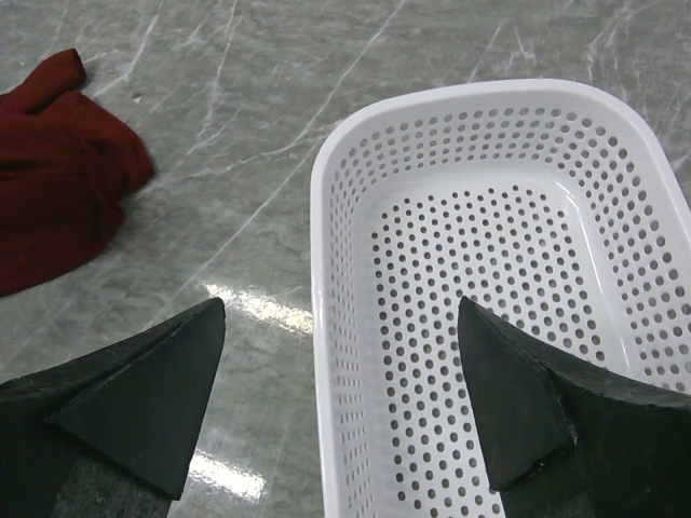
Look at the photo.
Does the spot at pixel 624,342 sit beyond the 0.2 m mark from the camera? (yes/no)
Yes.
